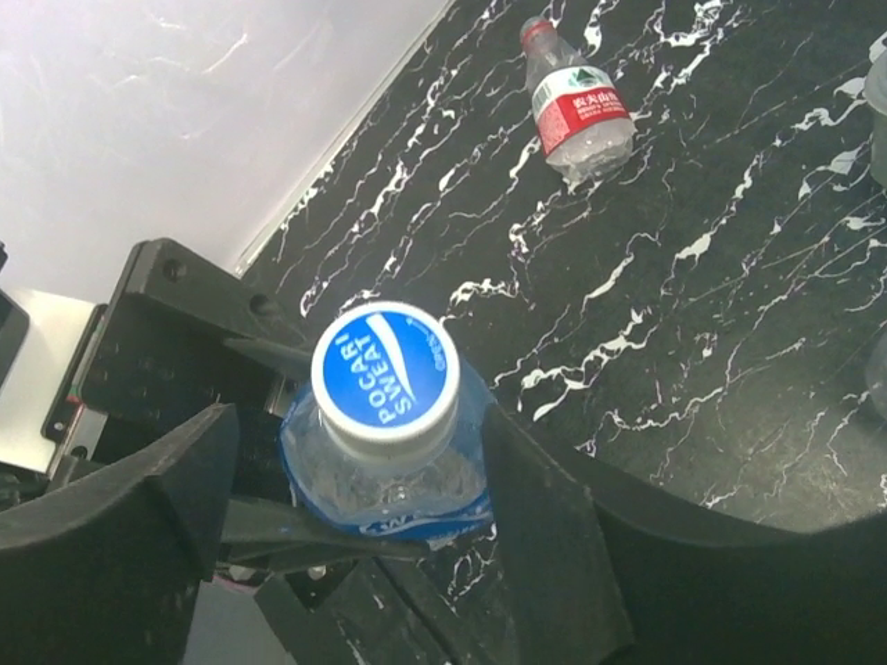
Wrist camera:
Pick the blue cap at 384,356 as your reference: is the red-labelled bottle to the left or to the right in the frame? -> right
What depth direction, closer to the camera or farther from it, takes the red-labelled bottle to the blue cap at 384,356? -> closer
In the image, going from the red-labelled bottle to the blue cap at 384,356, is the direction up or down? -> down
